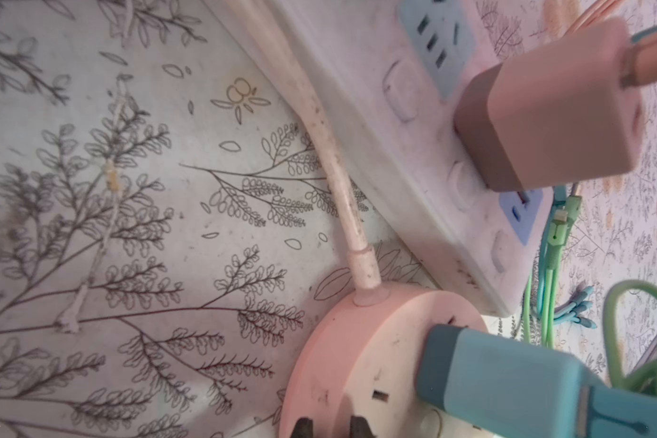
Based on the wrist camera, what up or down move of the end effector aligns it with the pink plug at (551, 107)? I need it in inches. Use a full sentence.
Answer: The up/down offset of the pink plug at (551, 107) from the tool axis, in the gripper frame, is 3.2 inches up.
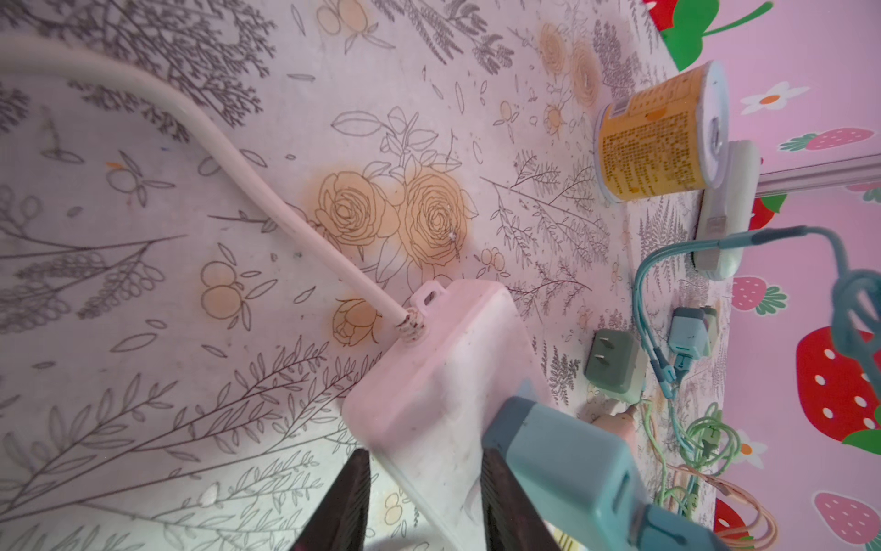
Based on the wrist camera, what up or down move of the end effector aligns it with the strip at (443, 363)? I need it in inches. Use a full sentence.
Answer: The up/down offset of the strip at (443, 363) from the tool axis, in the gripper frame, is 0.7 inches up.
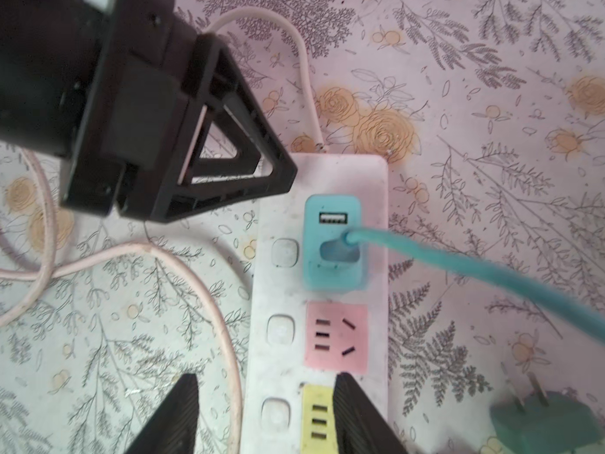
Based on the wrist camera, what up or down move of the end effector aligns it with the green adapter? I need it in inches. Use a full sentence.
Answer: The up/down offset of the green adapter from the tool axis, in the gripper frame, is 2.7 inches down.
